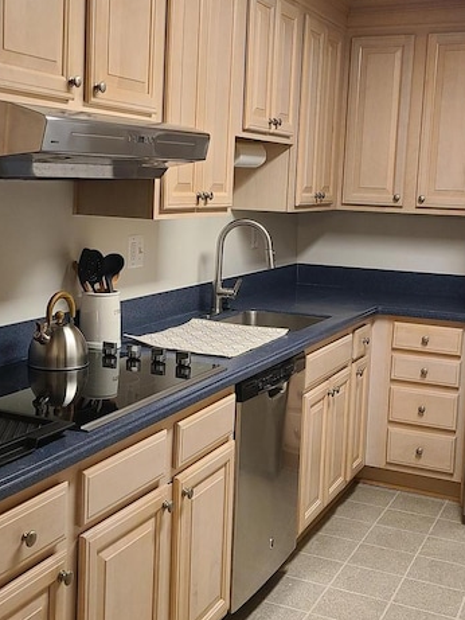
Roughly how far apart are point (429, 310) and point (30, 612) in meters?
2.82

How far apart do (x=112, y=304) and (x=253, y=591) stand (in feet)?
3.61

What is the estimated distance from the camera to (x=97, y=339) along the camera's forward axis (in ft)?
8.74

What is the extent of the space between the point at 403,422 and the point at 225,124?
1.89 m

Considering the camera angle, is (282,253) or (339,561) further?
(282,253)

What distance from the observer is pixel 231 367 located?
2.62m

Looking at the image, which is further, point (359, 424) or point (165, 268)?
point (359, 424)

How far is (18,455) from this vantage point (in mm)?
1693

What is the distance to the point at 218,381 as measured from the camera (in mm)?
2461

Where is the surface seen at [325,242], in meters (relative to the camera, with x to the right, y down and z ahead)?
(0.53, -0.38, 4.81)

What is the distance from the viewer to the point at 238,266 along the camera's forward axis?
4.05 metres

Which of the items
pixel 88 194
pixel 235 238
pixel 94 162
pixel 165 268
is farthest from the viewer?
pixel 235 238

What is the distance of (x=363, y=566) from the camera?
341cm

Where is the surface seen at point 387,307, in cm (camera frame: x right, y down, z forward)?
(75, -1, 417)

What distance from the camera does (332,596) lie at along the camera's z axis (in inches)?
124

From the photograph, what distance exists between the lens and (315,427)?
11.2 ft

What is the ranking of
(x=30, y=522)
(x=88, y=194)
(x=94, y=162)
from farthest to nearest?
(x=88, y=194) > (x=94, y=162) > (x=30, y=522)

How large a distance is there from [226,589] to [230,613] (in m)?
0.17

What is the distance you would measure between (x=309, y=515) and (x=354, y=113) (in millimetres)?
2052

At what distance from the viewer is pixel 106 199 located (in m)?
2.65

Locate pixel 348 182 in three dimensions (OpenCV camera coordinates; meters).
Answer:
(0.60, -0.66, 4.39)

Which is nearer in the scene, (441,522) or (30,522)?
(30,522)

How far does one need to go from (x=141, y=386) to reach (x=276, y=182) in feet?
5.58
